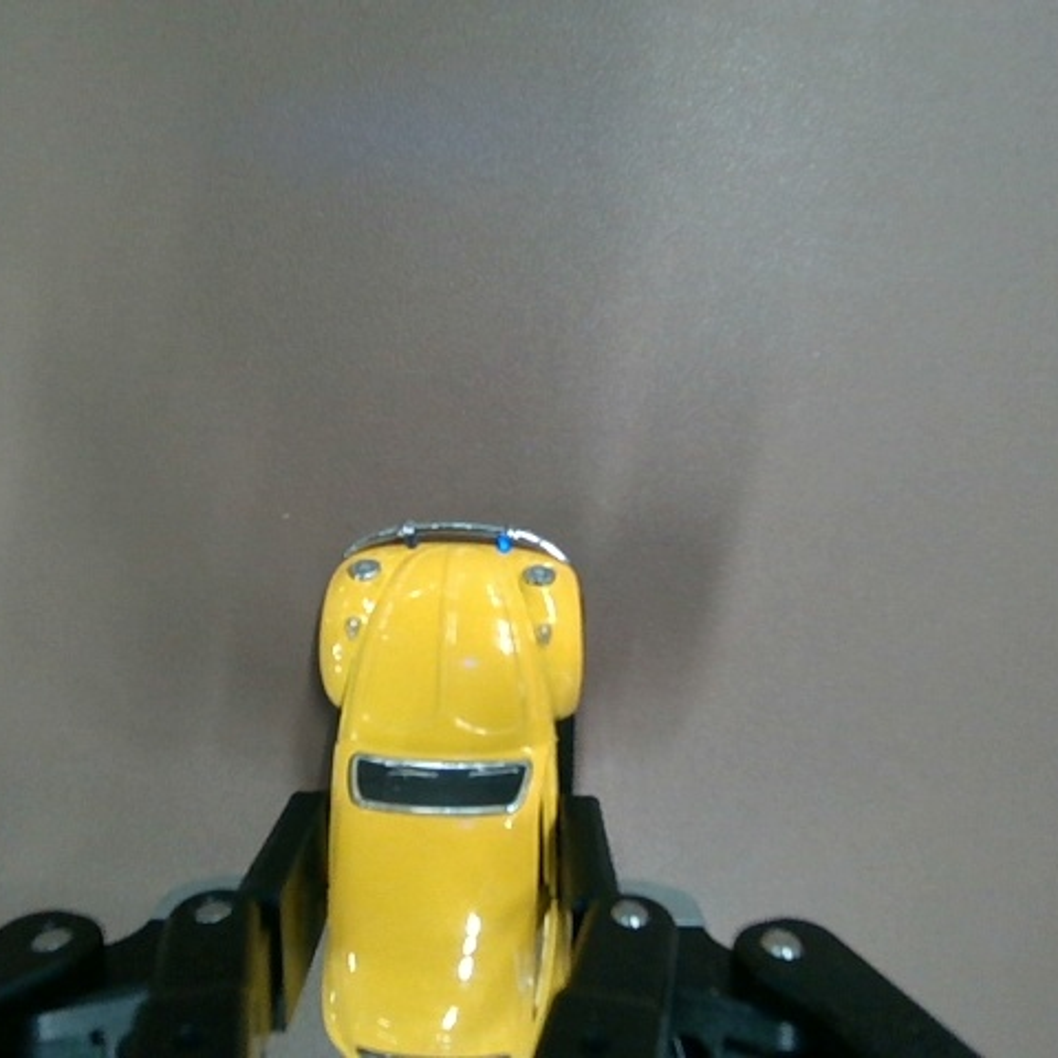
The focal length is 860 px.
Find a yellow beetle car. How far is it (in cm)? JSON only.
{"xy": [452, 618], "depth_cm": 13.8}
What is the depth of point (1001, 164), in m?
0.161
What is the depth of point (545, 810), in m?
0.137
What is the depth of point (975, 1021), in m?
0.172
